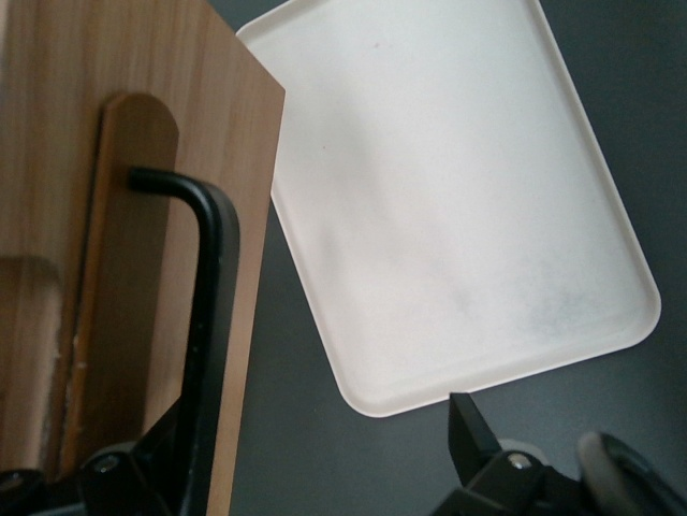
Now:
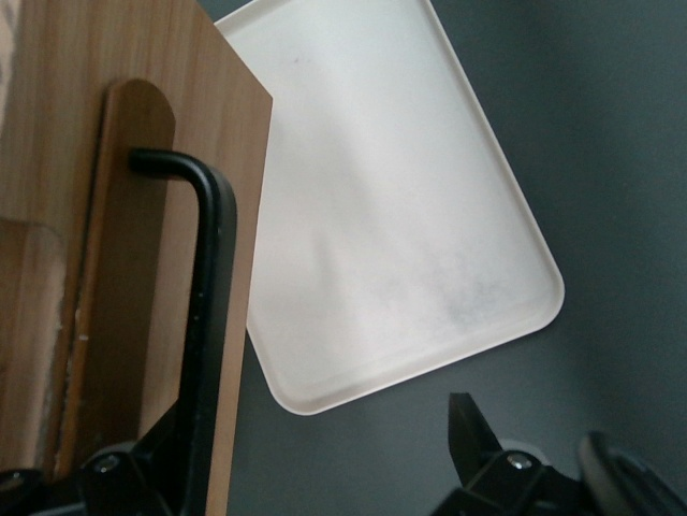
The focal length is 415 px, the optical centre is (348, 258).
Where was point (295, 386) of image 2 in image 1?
[365, 387]
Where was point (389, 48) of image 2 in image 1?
[479, 35]
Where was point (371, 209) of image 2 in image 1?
[453, 209]
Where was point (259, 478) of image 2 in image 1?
[324, 474]
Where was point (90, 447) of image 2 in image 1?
moved
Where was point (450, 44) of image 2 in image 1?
[549, 32]
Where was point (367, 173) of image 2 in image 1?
[449, 171]
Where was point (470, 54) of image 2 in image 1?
[571, 44]
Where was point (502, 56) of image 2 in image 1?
[609, 47]
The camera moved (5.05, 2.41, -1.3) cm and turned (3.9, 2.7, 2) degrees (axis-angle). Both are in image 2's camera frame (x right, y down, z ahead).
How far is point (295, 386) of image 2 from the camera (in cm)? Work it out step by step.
Same point in image 1: (365, 387)
Lens distortion: small
Corrected for the turn = (365, 387) rotated by (-3.9, -2.7, -2) degrees = (351, 418)
Disparity in x = 351 - 295 = 56 px
Pixels from centre = 351 - 348 = 3 px
Depth = (focal length · move right - pixels from centre · move ahead) / disparity = (415 · 5.05 - 3 · (-1.3)) / 56 = (2095.75 - (-3.9)) / 56 = 2099.65 / 56 = 37.5 cm
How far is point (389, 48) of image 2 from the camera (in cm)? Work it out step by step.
Same point in image 1: (479, 35)
Lens distortion: small
Corrected for the turn = (479, 35) rotated by (-3.9, -2.7, -2) degrees = (447, 69)
Disparity in x = 447 - 389 = 58 px
Pixels from centre = 447 - 348 = 99 px
Depth = (focal length · move right - pixels from centre · move ahead) / disparity = (415 · 5.05 - 99 · (-1.3)) / 58 = (2095.75 - (-128.7)) / 58 = 2224.45 / 58 = 38.4 cm
